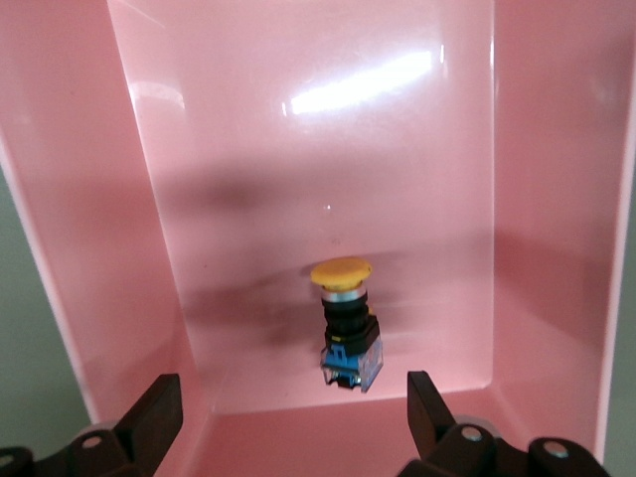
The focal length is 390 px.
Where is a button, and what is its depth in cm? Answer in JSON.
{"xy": [346, 318], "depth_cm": 24.0}
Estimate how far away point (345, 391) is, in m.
0.295
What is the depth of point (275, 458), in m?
0.261
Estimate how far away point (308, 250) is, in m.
0.262
